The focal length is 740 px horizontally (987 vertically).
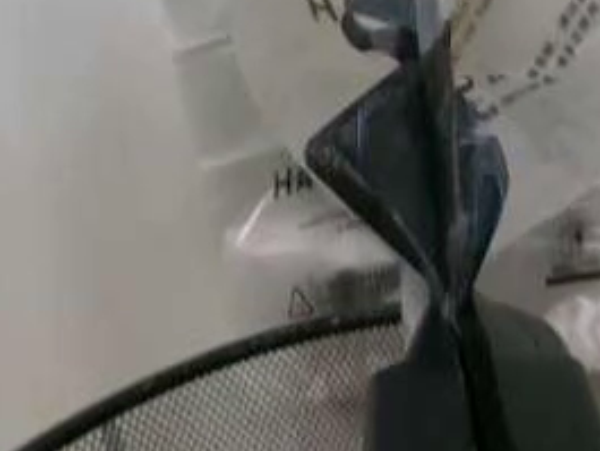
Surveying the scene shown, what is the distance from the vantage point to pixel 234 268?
525 millimetres

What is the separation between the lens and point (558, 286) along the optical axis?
1.303ft

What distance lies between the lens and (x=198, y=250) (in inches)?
22.86

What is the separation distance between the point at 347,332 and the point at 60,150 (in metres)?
0.293

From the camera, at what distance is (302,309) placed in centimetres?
49.8

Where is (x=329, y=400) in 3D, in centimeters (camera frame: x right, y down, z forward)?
(2.0, 8.6, 47.7)

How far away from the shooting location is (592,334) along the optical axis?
1.248ft

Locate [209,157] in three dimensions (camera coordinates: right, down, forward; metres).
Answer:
(-0.060, -0.034, 0.525)

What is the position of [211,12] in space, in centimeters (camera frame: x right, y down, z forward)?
(-5.6, -10.3, 50.7)

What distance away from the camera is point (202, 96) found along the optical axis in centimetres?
52.0

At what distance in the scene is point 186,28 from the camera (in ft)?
1.693

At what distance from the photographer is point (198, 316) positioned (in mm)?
589

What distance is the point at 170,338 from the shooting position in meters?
0.605
